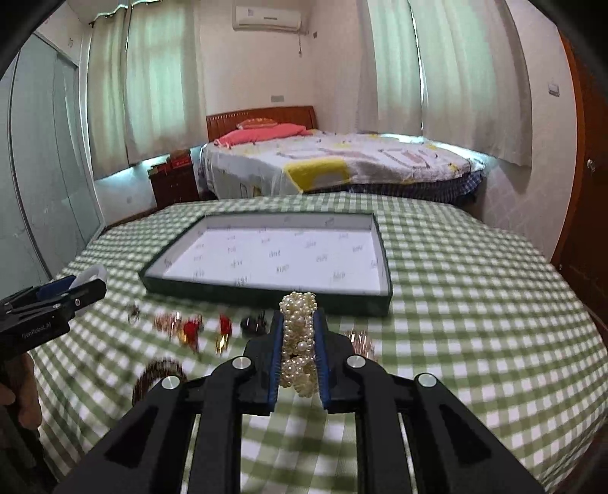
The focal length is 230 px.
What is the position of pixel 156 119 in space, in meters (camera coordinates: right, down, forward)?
(-1.455, -1.466, 1.761)

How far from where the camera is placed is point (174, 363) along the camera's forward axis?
195 millimetres

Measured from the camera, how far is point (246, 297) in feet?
0.824

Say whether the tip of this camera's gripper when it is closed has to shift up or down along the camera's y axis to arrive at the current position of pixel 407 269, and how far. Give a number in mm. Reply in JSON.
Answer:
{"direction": "up", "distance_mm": 24}

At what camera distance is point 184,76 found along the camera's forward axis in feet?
5.341

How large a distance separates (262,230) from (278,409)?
0.324 m

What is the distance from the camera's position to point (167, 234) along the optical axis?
471 mm

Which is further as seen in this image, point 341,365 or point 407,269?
point 407,269

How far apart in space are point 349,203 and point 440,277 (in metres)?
0.339

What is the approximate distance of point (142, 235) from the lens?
49.2cm

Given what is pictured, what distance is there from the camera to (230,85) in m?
2.013

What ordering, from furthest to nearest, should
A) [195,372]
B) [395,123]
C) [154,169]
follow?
[154,169], [395,123], [195,372]

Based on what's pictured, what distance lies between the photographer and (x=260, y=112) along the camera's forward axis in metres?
2.289

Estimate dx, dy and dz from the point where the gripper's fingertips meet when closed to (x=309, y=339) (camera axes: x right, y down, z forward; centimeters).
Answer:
(0.6, 0.5, -1.1)

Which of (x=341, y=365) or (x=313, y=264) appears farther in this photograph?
(x=313, y=264)

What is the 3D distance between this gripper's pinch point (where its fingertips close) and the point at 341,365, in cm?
5.4

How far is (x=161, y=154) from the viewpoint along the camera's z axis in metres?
1.953

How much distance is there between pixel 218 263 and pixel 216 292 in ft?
0.320

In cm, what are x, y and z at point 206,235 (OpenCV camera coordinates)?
(-17.9, -5.2, 43.4)

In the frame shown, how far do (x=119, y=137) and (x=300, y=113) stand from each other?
6.986ft

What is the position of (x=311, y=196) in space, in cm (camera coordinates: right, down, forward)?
(3.8, -17.8, 62.3)

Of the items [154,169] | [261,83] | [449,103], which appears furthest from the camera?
[261,83]

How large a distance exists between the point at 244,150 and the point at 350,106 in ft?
4.999

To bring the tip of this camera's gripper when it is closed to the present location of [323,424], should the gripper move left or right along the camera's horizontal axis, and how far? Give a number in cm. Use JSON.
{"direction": "right", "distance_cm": 1.9}

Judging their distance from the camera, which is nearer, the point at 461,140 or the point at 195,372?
the point at 195,372

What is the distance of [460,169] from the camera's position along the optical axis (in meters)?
1.012

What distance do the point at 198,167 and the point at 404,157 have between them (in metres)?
2.102
